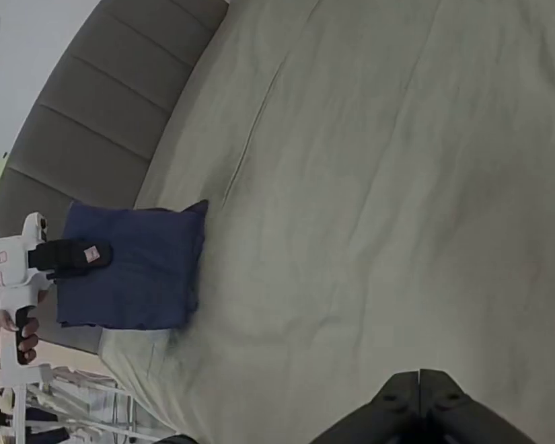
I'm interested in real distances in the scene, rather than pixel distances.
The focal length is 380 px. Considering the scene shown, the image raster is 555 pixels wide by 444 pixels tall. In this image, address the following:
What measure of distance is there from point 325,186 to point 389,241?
10.4 centimetres

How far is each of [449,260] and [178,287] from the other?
0.372m

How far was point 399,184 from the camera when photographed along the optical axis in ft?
0.942

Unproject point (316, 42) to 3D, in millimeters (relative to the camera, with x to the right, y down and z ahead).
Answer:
(42, -250, 502)

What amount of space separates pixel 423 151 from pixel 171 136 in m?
0.756

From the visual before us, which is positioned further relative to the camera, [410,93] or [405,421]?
[410,93]

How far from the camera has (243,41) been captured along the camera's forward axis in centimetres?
78.5

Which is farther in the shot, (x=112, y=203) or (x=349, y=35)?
(x=112, y=203)

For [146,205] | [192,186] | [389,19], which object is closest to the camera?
[389,19]

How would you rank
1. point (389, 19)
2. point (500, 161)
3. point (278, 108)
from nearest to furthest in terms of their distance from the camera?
point (500, 161) → point (389, 19) → point (278, 108)

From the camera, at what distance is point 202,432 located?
40.0cm

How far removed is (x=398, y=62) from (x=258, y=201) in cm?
21.9

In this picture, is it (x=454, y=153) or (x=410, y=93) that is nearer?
(x=454, y=153)

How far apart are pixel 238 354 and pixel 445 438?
33.3 cm

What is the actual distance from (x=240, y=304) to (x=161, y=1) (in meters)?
1.025

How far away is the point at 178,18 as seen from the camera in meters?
1.069

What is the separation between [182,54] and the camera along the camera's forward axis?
3.524 ft

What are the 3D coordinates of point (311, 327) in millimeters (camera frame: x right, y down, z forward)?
(26, 87, 312)

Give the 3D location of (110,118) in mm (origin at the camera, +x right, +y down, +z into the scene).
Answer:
(-447, -253, 938)

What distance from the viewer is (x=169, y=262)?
1.692 feet

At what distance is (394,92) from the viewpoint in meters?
0.332

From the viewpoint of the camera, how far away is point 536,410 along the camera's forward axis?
0.155m

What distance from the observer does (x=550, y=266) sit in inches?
6.85
